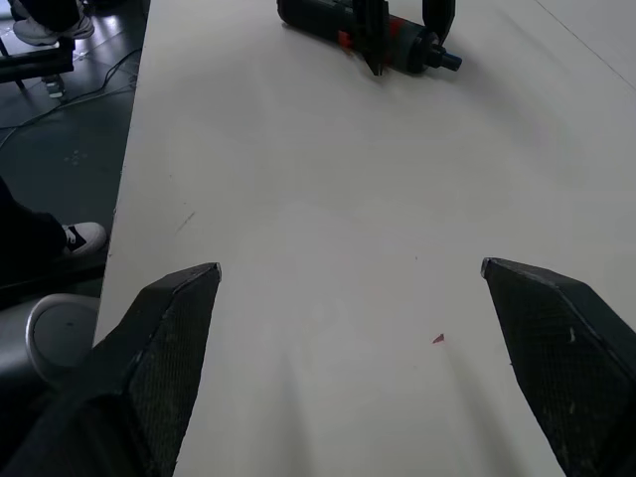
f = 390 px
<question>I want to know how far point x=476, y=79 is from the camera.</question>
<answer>30.8cm</answer>
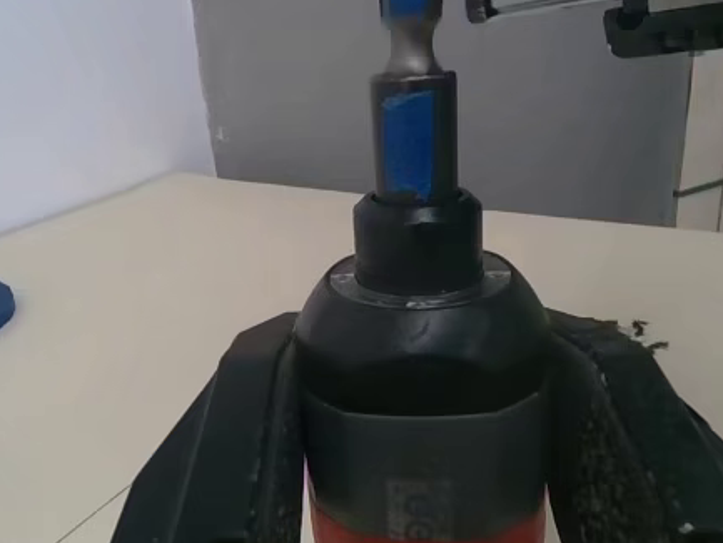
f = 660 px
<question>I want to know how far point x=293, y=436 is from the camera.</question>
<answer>7.9cm</answer>
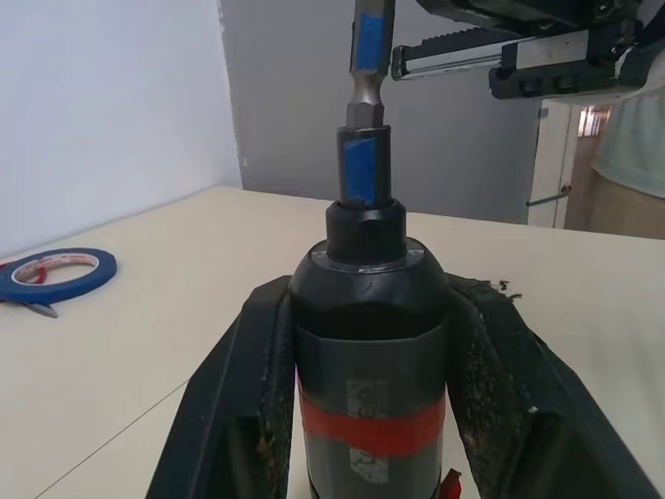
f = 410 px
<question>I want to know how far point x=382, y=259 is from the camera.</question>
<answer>7.8cm</answer>
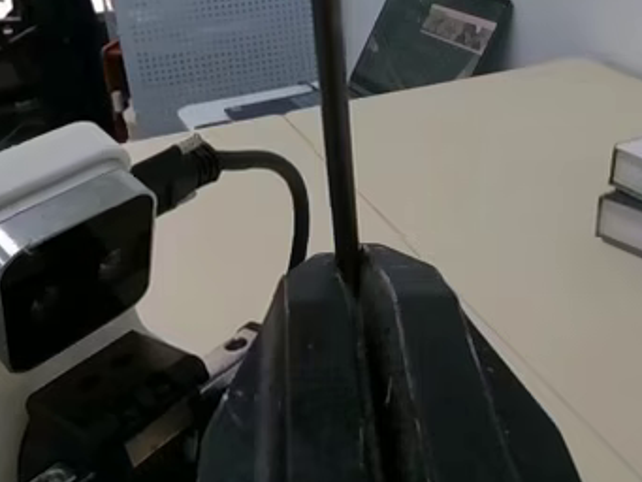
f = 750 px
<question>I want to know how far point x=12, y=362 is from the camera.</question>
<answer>16.0cm</answer>
